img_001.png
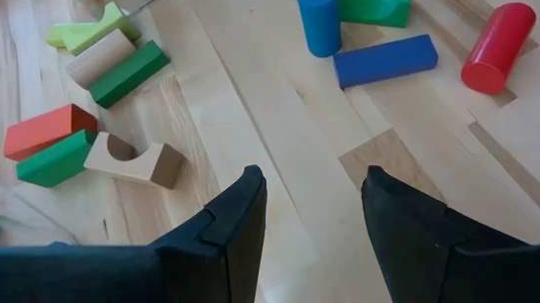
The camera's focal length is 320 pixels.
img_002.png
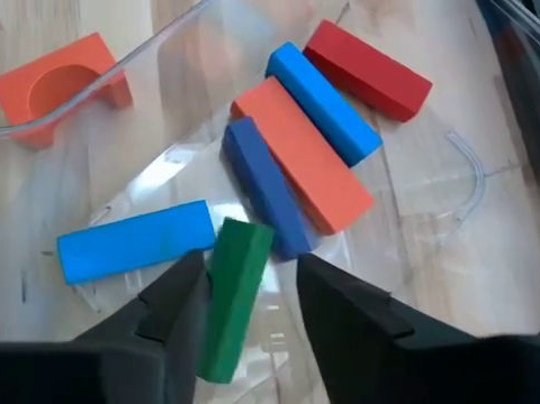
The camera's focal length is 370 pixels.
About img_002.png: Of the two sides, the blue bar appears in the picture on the left.
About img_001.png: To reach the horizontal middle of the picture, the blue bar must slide left.
